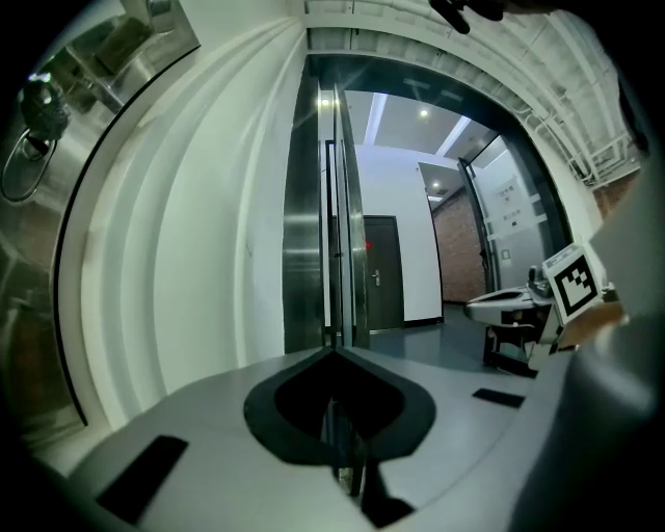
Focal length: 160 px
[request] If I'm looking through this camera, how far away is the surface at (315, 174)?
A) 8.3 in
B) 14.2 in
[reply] B
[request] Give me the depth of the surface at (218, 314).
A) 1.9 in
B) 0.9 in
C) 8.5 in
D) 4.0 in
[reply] D
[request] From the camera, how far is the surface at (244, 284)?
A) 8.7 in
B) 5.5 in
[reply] B
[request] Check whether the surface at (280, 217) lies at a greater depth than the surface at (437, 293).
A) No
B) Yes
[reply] A
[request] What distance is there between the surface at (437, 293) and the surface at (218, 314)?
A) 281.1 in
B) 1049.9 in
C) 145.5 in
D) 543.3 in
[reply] C
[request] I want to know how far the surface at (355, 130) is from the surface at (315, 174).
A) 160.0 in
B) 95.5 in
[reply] A
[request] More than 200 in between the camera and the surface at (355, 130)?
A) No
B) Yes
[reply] A
